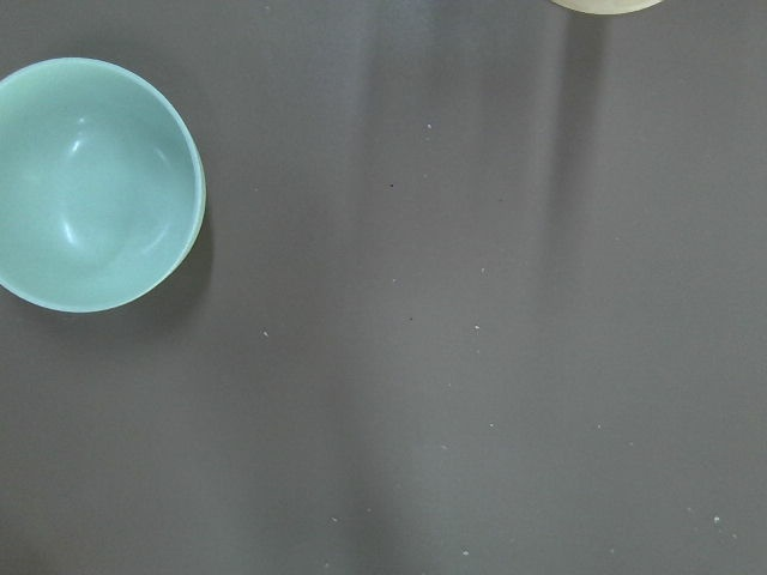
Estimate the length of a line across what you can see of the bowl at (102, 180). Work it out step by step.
Physical size ≈ 13.4 cm
Endpoints: (102, 61), (102, 309)
Size in the image = 309 - 61 = 248 px
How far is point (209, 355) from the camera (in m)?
0.357
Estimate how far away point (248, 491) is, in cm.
36.2
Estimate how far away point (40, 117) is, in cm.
32.2
